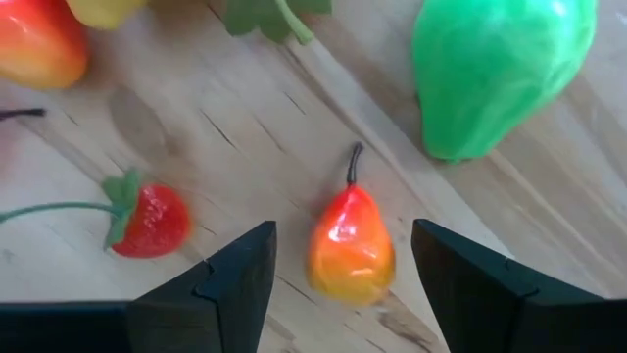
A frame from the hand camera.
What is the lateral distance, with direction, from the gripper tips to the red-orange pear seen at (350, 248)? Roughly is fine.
1 millimetre to the left
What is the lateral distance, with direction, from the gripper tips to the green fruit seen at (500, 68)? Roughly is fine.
38 millimetres to the right
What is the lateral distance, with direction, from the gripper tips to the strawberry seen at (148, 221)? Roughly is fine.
67 millimetres to the left
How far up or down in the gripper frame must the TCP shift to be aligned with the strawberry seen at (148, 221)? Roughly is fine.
5 millimetres up
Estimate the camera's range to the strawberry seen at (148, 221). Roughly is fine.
104 millimetres
